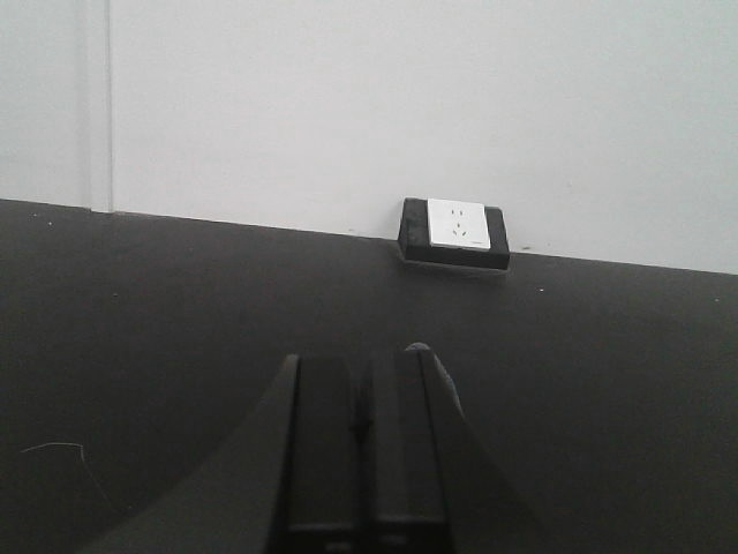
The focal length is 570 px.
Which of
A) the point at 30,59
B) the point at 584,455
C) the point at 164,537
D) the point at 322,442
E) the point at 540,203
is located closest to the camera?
the point at 164,537

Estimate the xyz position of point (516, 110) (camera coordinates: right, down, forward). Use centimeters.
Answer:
(22.5, -20.0, 80.6)

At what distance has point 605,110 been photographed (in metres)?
0.812

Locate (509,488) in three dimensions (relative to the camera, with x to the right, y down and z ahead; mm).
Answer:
(21, 33, 79)

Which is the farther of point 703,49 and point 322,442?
point 703,49

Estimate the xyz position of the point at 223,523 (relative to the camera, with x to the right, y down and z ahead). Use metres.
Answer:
(-0.016, 0.032, 0.068)

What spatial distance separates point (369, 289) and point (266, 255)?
14.7 centimetres

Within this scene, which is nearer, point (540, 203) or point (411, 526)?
point (411, 526)

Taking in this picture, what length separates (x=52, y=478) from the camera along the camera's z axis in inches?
13.27

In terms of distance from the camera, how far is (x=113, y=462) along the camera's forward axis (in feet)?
1.168

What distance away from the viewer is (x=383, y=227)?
0.852m

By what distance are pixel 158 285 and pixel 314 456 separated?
0.551 m

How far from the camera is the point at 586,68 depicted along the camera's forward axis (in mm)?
791

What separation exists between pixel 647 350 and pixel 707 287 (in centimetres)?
30.3

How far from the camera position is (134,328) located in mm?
513

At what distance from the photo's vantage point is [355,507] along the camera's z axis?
0.079 metres

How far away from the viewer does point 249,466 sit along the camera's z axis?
0.265ft

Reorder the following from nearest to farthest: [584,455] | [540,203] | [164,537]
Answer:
[164,537], [584,455], [540,203]

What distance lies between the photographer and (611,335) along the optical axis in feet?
2.081

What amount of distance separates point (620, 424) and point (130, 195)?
67.6cm

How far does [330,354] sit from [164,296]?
190 mm

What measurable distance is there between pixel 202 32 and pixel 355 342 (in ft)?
1.553
